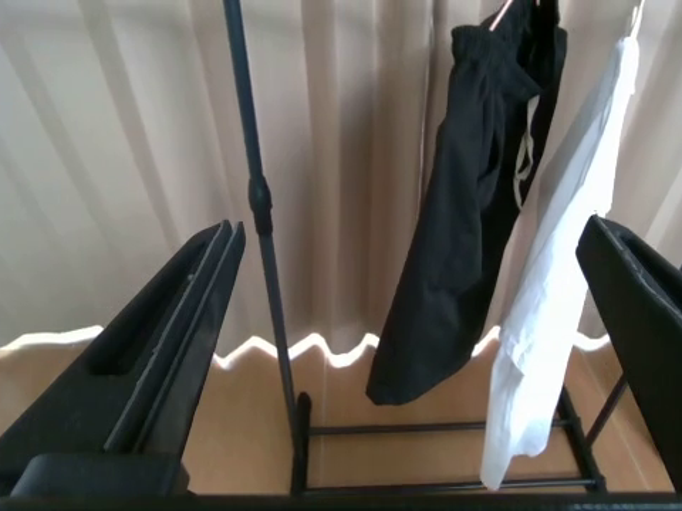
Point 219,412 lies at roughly 1496 millimeters from the camera.
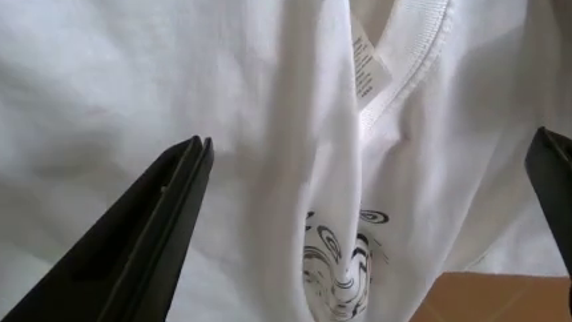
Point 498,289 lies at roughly 1266 millimeters from the camera.
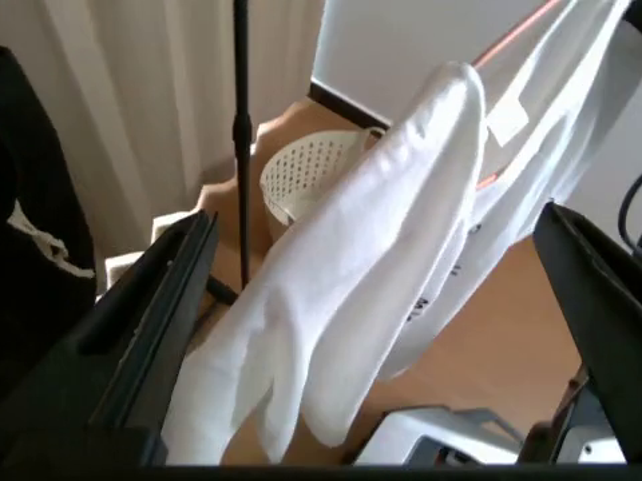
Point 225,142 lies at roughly 1443 millimeters from the camera.
